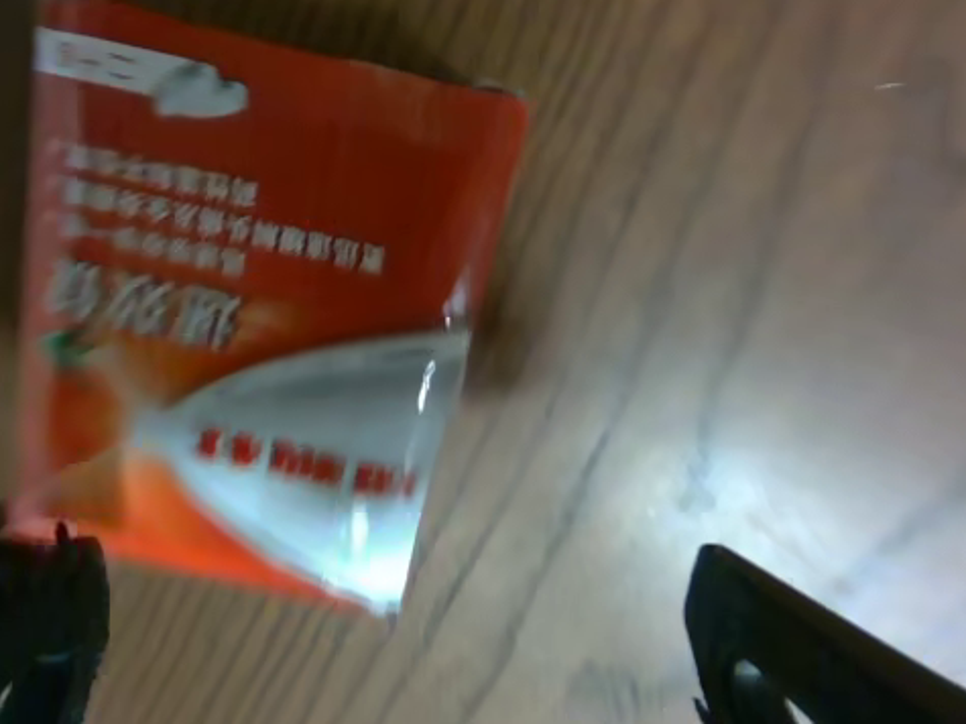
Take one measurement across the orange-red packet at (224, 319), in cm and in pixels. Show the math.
Actual span ~ 8.1 cm
Edge pixels: (166, 569), (288, 48)
Span in the image = sqrt((288 - 166)**2 + (569 - 48)**2) = 535 px
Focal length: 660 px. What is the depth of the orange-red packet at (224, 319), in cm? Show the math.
Depth = focal length * actual span / span in the image = 660 * 8.1 / 535 = 10.0 cm
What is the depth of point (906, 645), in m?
0.14
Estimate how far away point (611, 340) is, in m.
0.12
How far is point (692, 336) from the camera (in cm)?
12.4
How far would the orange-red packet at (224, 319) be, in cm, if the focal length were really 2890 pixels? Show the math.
Depth = focal length * actual span / span in the image = 2890 * 8.1 / 535 = 43.8 cm
